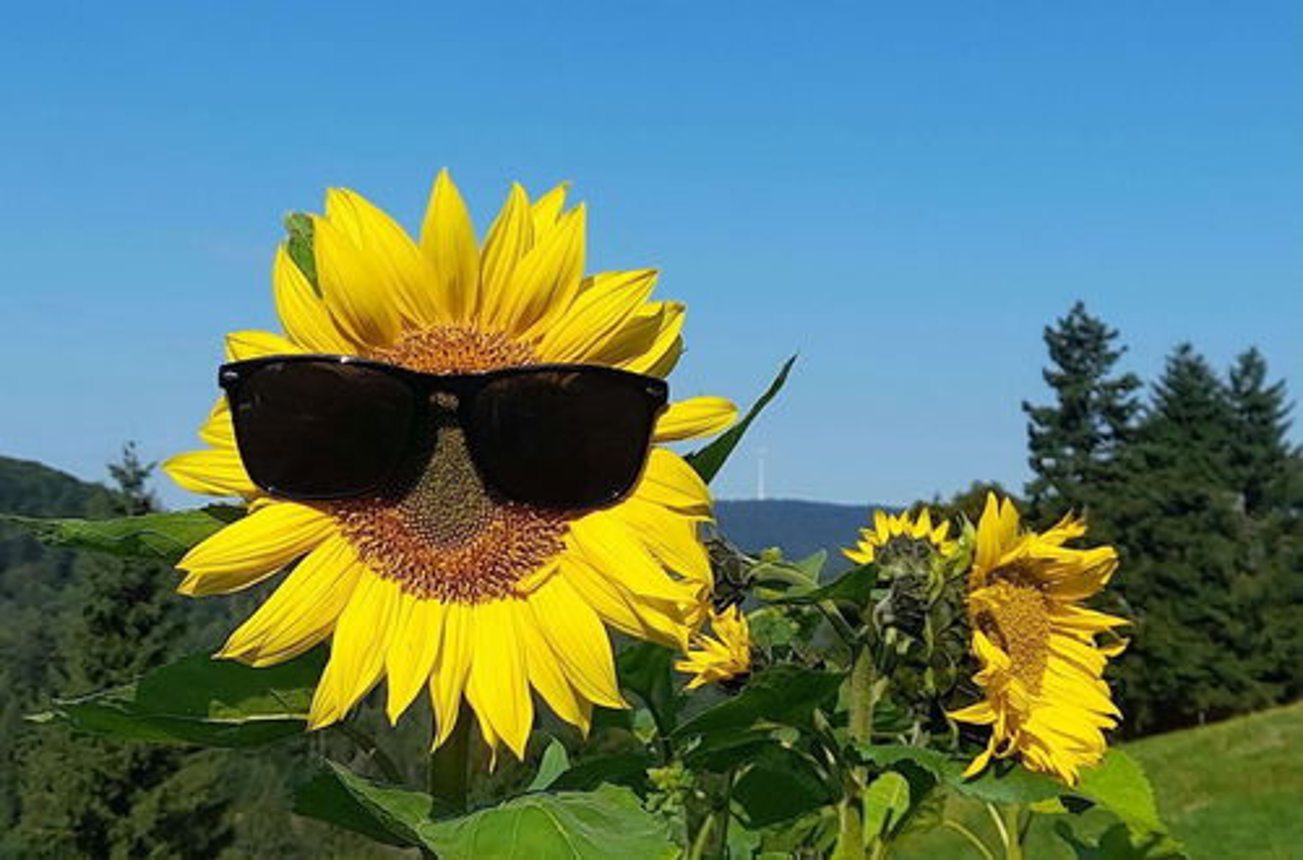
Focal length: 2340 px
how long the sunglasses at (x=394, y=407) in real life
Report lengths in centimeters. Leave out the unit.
13.6
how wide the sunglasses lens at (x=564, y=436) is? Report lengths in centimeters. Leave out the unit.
5.8
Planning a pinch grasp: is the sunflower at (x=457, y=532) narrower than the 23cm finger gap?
yes
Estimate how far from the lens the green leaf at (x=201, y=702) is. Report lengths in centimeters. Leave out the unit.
79.3
